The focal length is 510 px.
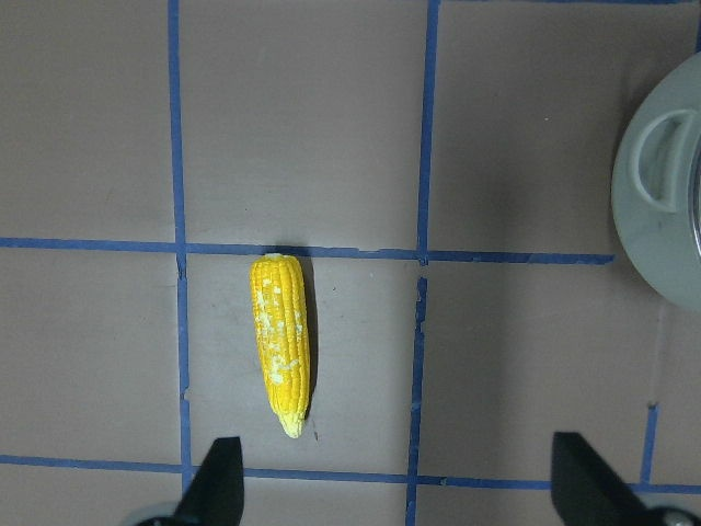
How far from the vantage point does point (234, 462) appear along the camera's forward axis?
0.138 m

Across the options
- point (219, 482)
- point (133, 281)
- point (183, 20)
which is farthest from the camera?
point (133, 281)

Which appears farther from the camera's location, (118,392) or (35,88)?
(118,392)

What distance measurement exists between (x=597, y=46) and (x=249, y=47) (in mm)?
317

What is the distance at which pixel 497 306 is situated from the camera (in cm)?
49.7

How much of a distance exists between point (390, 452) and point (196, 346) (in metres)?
0.226

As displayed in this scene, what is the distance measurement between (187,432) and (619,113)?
1.724ft

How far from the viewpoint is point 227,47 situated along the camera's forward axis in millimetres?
469

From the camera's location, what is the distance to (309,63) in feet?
1.539

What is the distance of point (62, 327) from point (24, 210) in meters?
0.121

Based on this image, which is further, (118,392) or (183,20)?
(118,392)

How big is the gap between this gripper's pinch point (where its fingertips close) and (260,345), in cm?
32.6

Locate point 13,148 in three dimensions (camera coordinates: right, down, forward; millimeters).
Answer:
(-330, -113, 491)

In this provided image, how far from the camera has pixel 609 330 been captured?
0.496 meters

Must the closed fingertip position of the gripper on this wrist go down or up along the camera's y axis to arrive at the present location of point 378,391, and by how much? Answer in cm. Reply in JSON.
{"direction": "down", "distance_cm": 7.1}

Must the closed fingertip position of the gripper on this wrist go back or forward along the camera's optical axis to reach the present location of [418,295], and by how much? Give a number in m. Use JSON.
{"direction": "forward", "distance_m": 0.338}

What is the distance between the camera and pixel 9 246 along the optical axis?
505 mm

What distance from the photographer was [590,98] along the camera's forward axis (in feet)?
1.524

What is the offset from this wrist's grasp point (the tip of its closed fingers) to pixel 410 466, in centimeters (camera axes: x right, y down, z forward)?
(4.6, 15.1, 36.5)

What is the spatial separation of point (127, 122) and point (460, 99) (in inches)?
12.38

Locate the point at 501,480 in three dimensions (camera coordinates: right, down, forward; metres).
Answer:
(0.152, 0.222, 0.523)

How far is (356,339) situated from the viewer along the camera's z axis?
0.508 metres

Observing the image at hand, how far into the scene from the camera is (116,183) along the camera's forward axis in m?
0.493

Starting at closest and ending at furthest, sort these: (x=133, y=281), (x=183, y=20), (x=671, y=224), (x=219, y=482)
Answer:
1. (x=219, y=482)
2. (x=671, y=224)
3. (x=183, y=20)
4. (x=133, y=281)

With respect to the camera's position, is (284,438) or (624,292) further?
(284,438)

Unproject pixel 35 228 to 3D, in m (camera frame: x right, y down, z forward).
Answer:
(-0.315, -0.036, 0.502)

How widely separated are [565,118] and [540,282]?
6.06 inches
